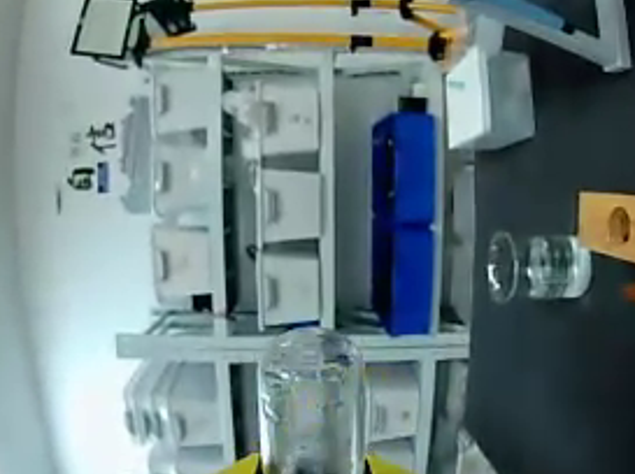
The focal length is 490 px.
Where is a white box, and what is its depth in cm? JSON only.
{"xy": [289, 198], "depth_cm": 174.4}
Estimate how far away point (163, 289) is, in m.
1.852
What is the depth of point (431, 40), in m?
1.582
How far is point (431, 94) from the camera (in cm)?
175.5
